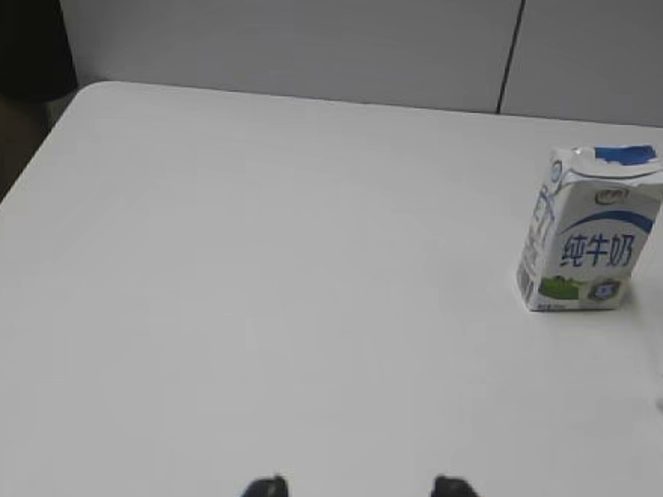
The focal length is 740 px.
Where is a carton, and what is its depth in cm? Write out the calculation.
Position in the image: (601, 193)
Edges: (563, 309), (617, 147)
Apparent size = √((617 - 563)² + (309 - 147)²) = 171 px
Real size ≈ 11.2 cm
Distance from the camera = focal length × real size / apparent size = 740 × 11.2 / 171 = 48.5 cm
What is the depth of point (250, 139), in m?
0.655
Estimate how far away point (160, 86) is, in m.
0.710
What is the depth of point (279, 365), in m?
0.473
